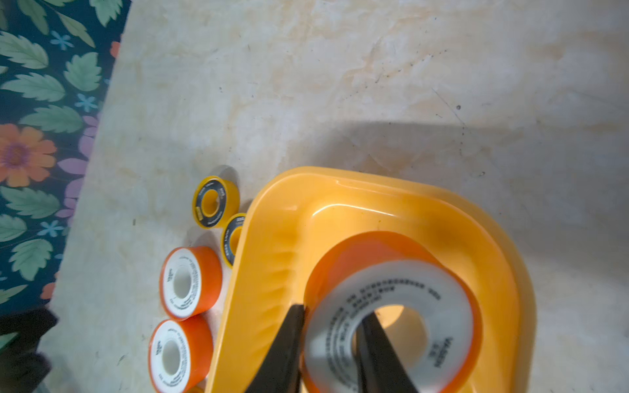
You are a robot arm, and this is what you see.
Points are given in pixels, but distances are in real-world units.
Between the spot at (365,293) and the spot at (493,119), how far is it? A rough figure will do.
162 mm
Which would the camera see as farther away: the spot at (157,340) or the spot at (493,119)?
The spot at (157,340)
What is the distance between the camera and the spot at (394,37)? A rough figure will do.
201 mm
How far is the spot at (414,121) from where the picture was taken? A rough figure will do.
184 mm
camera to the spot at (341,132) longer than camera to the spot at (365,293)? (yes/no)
Yes
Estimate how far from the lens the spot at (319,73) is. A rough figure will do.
230 mm
